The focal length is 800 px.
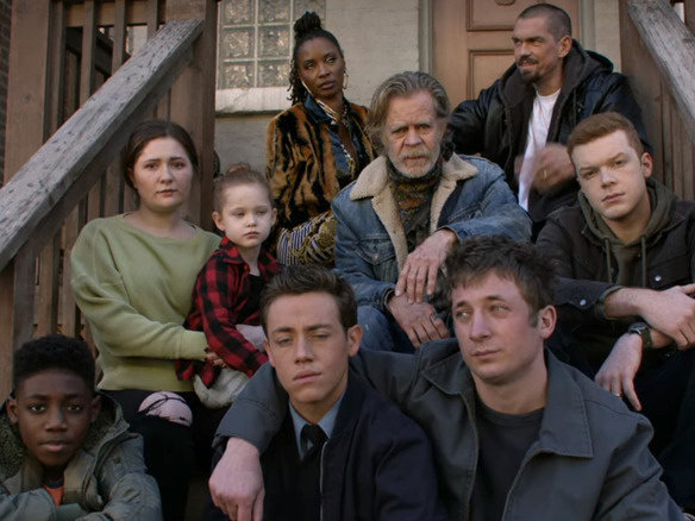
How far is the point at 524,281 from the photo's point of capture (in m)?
2.16

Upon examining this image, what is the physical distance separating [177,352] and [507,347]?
1.23 meters

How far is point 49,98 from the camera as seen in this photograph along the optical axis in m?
3.67

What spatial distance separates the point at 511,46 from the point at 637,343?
371 centimetres

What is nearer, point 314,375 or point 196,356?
point 314,375

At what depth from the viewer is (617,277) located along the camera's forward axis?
2.69 metres

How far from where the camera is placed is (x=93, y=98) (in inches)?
127

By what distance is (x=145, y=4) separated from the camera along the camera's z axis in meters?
3.72

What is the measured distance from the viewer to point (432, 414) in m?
2.19

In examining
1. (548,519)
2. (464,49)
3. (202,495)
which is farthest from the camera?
(464,49)

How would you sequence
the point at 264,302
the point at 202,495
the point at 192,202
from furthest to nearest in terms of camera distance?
the point at 192,202
the point at 202,495
the point at 264,302

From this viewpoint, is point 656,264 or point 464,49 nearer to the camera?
point 656,264

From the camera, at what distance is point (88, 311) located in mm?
2818

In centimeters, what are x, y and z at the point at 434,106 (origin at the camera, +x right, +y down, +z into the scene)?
(33, -58, 300)

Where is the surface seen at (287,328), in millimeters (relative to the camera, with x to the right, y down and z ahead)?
(-164, 187, 2207)

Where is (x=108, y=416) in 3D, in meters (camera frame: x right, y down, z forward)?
(-0.72, 0.47, 2.47)

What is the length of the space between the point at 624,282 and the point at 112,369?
1.80 metres

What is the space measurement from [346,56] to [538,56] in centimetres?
232

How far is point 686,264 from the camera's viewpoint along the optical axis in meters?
2.60

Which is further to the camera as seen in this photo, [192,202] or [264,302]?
[192,202]

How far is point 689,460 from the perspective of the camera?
7.51ft

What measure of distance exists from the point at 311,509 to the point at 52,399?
824mm

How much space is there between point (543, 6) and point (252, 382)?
2.55 metres
